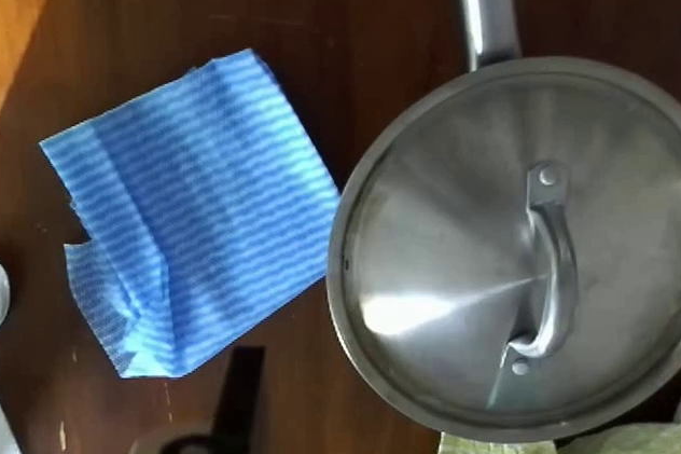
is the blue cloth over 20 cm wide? No
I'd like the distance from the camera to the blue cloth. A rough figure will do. Around 44 cm
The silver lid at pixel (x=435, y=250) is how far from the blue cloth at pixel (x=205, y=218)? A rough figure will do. Around 14 cm
